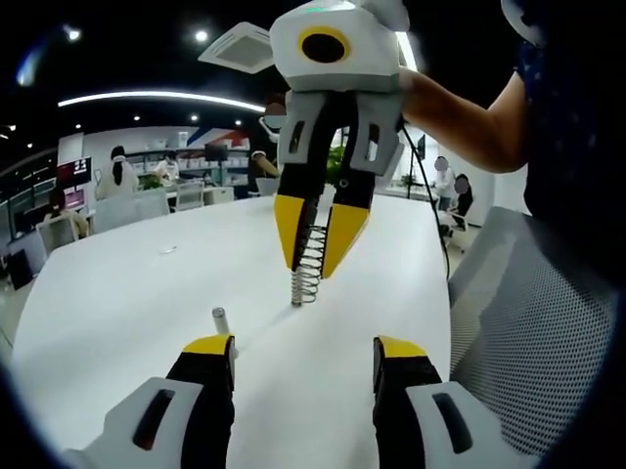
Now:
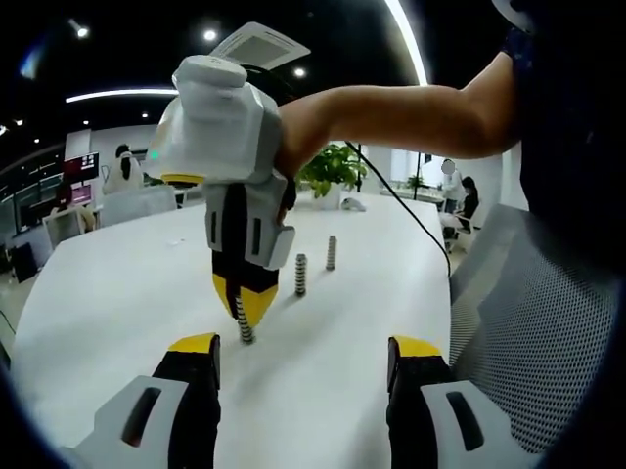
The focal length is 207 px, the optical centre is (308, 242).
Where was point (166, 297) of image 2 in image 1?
[162, 306]
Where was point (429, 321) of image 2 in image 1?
[428, 324]
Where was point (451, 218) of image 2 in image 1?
[445, 216]
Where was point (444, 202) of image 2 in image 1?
[438, 200]
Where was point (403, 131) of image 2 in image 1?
moved
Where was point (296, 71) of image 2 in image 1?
hidden
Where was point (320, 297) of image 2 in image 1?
[317, 303]
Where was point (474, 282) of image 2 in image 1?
[472, 283]
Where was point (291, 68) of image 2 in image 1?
hidden
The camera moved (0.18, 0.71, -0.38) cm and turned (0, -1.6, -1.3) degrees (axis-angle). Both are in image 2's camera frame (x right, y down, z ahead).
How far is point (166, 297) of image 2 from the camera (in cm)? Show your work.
Same point in image 1: (162, 306)
Lens distortion: too large to triangulate
Depth ≈ 23.9 cm
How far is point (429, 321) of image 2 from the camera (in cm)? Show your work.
Same point in image 1: (428, 324)
Lens distortion: too large to triangulate
Depth ≈ 21.2 cm
